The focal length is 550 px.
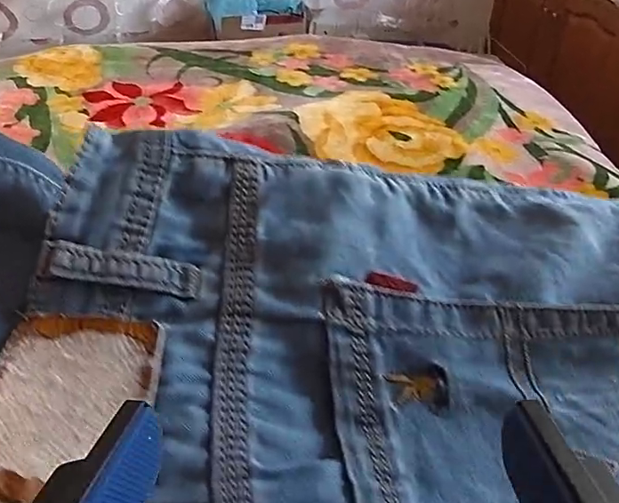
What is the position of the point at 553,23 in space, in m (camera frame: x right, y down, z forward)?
(0.852, -0.814, 1.686)

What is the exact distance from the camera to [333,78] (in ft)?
3.628

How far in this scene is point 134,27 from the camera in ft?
5.666

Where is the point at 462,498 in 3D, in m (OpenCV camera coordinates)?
(0.048, 0.077, 0.155)

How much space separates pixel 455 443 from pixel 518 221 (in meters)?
0.111

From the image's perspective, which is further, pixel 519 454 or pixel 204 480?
pixel 204 480

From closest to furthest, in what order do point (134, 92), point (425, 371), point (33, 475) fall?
point (33, 475) < point (425, 371) < point (134, 92)

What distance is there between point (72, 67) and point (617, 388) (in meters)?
1.134

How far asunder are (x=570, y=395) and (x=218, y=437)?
12.9 centimetres

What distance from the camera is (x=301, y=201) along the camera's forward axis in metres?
0.209

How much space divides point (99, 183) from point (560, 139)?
1024 mm

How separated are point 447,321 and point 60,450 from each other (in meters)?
0.139

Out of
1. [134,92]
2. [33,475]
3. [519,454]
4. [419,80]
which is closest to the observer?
[519,454]

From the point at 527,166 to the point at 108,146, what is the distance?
2.891ft

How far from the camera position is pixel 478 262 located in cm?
21.7

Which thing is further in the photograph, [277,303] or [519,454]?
[277,303]

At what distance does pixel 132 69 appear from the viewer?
104.9 cm

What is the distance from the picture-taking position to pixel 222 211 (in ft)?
0.666

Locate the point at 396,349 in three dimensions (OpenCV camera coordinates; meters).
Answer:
(0.030, 0.034, 0.186)

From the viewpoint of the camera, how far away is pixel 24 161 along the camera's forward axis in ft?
0.712

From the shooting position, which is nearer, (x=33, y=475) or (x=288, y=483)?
(x=33, y=475)

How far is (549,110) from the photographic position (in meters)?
1.140

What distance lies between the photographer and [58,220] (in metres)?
0.184
